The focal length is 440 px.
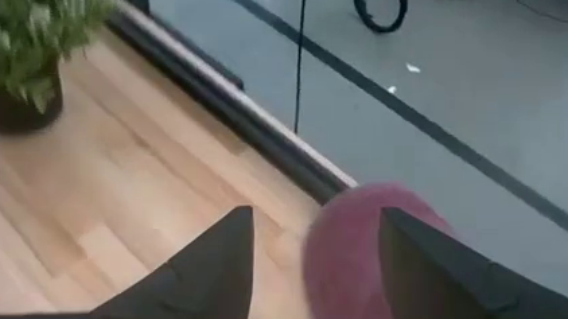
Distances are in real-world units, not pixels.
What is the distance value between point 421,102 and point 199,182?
63.83 inches

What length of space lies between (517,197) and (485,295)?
177.6cm

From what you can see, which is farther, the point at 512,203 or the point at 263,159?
the point at 512,203

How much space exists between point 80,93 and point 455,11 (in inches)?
89.08

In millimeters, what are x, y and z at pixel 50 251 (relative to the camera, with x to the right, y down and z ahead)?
(-169, 66, 312)

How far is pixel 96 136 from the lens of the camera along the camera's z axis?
374mm

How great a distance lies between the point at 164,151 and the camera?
0.376 m

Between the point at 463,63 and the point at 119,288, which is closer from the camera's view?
the point at 119,288

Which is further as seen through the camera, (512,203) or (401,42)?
(401,42)

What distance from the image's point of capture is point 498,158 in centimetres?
172.2

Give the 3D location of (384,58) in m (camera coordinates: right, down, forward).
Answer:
(0.449, -0.454, 1.953)

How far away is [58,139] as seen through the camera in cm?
36.6

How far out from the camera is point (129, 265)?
0.315 m

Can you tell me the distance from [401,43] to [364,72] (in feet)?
0.992

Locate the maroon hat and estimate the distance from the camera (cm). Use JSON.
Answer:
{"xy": [357, 269], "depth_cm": 30.9}

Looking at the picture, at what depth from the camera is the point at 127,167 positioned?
361mm

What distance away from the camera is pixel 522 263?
4.808 feet

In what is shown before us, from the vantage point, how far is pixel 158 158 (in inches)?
14.62
